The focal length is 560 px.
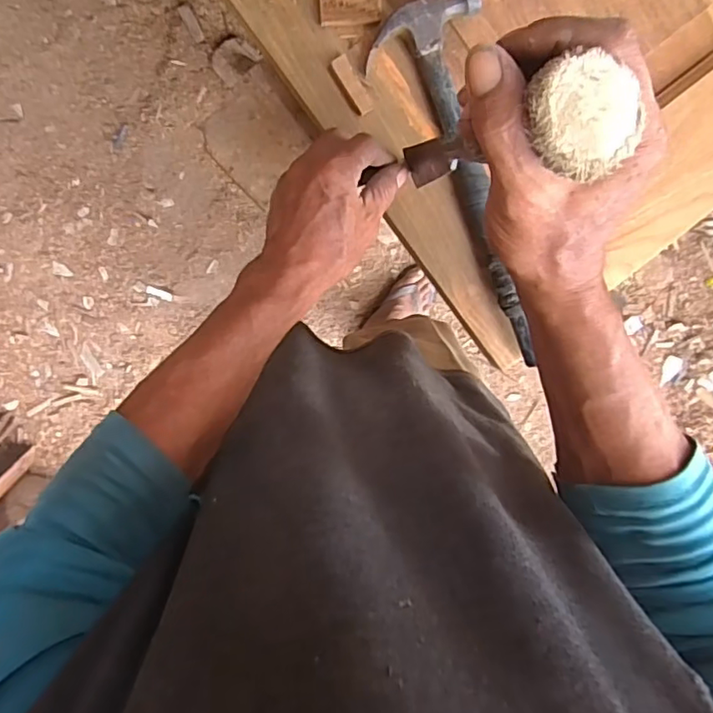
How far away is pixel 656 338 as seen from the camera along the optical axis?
151.0 cm

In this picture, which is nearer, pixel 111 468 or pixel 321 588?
pixel 321 588

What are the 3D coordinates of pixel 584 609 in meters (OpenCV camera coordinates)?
(0.098, 0.108, 0.264)

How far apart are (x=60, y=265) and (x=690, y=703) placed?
4.182 ft

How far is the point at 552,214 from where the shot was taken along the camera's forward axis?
25.2cm

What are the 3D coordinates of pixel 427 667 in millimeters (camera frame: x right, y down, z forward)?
(24, 105, 208)

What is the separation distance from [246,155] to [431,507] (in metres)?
0.36

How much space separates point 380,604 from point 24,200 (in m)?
1.25

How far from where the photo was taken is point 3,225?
1.16 meters

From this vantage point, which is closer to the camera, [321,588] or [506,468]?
[321,588]

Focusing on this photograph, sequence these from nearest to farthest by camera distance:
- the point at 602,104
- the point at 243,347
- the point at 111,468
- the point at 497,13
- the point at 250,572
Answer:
the point at 602,104, the point at 250,572, the point at 111,468, the point at 243,347, the point at 497,13

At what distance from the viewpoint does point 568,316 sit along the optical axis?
29.2 centimetres

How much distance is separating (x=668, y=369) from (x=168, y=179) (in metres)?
1.36

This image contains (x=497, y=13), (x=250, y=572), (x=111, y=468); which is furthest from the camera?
(x=497, y=13)

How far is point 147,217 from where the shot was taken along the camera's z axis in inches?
47.29

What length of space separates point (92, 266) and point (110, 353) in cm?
19.8

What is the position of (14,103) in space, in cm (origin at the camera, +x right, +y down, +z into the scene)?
(-72.0, -53.4, 110.6)

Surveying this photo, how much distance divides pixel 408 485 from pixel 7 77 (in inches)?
50.21

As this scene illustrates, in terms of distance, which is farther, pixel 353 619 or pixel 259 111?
pixel 259 111

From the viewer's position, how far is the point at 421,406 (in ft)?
1.33

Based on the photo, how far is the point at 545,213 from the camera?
25.2 cm

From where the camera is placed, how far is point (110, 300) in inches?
48.17

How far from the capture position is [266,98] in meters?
0.50
